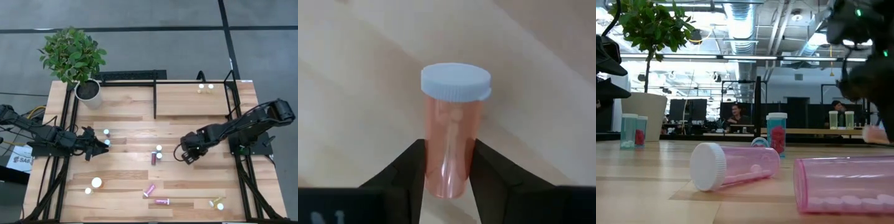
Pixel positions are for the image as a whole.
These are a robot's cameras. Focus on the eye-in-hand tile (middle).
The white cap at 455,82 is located 4.8 cm from the end effector's fingertips.
